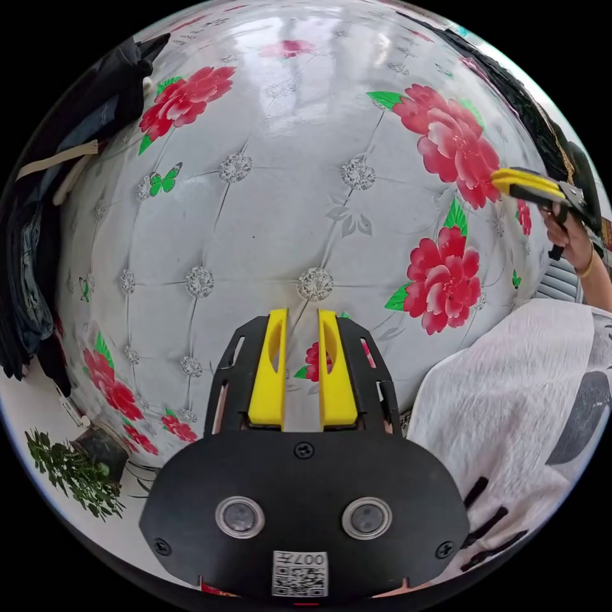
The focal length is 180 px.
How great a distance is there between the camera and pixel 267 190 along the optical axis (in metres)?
0.183

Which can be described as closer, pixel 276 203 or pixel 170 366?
pixel 276 203

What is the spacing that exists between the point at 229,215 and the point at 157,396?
0.387 m

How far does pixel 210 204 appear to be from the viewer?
18.4 cm

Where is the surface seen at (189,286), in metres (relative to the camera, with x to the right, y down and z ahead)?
(-0.162, -0.033, 0.216)

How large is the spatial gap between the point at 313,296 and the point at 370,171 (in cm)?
17.7

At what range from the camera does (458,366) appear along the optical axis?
0.840 ft

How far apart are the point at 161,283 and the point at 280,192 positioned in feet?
0.691

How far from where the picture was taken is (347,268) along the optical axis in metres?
0.215

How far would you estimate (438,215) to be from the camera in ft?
0.627

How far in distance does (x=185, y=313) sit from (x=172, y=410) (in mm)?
254

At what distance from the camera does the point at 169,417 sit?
0.296 metres

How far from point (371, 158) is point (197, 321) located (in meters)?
0.324

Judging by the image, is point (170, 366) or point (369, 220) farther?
point (170, 366)

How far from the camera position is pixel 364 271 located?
0.712 feet

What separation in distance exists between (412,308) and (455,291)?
87 mm

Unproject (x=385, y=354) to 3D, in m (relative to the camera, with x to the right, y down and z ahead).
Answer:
(0.120, 0.068, 0.256)

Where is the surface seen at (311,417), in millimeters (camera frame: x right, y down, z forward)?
(8, 195, 295)

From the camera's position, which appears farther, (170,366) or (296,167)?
(170,366)

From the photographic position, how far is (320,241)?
0.205m

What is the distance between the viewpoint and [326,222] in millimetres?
198
